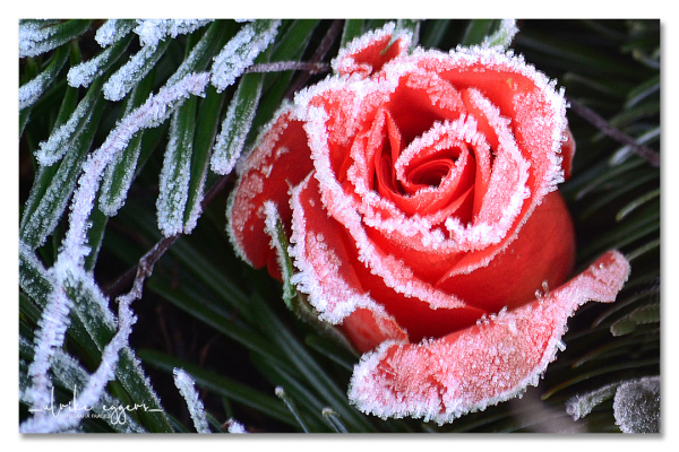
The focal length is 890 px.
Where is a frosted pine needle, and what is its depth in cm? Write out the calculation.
Position in the image: (237, 125)
Opposite edges: (218, 173), (255, 75)
Apparent size = √((255 - 218)² + (173 - 75)²) = 105 px
Physical size ≈ 1.5 cm
Distance from the camera = focal length × physical size / apparent size = 890 × 1.5 / 105 = 12.7 cm
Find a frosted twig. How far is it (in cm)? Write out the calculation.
Position in the image: (80, 250)
Opposite edges: (40, 416), (186, 77)
Apparent size = √((186 - 40)² + (416 - 77)²) = 369 px
Physical size ≈ 5.5 cm
Distance from the camera = focal length × physical size / apparent size = 890 × 5.5 / 369 = 13.3 cm
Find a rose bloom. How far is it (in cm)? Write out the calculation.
Position in the image: (424, 220)
Opposite edges: (343, 51), (509, 397)
Apparent size = √((509 - 343)² + (397 - 51)²) = 384 px
Physical size ≈ 5.1 cm
Distance from the camera = focal length × physical size / apparent size = 890 × 5.1 / 384 = 11.8 cm
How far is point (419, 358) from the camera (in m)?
0.12
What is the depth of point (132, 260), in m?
0.14
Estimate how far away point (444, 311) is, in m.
0.12
